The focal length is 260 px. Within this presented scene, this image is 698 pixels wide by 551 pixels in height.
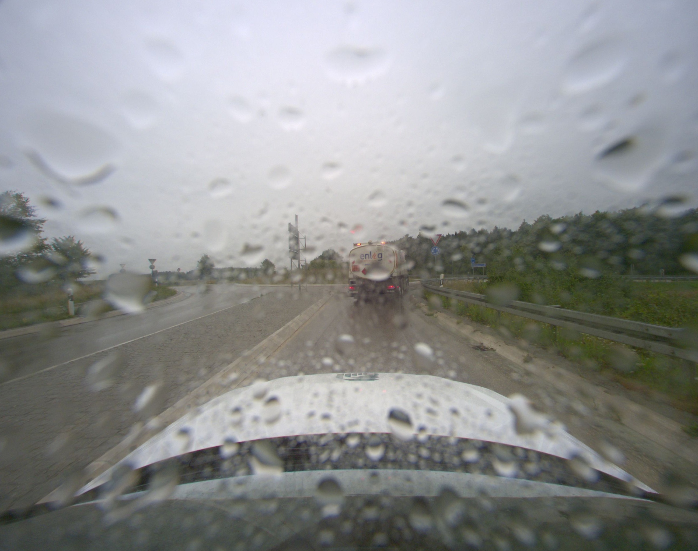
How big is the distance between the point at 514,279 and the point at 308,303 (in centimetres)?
944

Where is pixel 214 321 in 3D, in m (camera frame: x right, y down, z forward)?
(-4.12, 1.37, 7.72)

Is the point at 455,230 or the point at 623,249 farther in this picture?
the point at 623,249

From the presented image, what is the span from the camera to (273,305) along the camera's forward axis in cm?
1073

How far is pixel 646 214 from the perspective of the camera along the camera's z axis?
44595 millimetres

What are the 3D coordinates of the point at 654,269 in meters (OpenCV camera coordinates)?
(54.15, -0.75, 47.00)

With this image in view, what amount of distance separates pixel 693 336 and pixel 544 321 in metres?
2.19

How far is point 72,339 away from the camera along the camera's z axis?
398 inches

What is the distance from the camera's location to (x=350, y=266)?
1309cm

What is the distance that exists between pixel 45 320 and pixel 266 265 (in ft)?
173

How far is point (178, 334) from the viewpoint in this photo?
603cm

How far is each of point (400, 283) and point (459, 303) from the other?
3497 millimetres

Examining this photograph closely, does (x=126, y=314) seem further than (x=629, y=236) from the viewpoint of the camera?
No

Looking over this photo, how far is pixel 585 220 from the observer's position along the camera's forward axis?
4847 cm

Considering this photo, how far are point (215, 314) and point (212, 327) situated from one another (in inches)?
119

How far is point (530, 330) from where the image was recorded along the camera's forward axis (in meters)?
5.52

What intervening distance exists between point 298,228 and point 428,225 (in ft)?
28.6

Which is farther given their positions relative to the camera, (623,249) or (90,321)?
(623,249)

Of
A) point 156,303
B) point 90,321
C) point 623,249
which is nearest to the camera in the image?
point 90,321

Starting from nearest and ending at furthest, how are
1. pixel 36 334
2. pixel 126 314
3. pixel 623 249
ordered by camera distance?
pixel 36 334, pixel 126 314, pixel 623 249

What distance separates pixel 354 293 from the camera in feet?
42.3

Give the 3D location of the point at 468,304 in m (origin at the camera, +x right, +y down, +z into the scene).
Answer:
(4.17, 1.09, 9.52)

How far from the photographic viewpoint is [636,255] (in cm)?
4853
